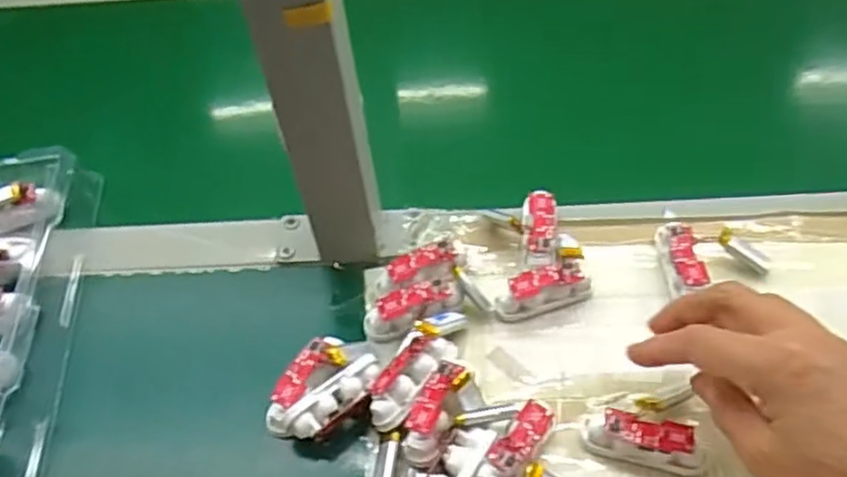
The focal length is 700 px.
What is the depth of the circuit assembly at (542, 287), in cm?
42.0
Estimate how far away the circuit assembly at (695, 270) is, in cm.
42.6
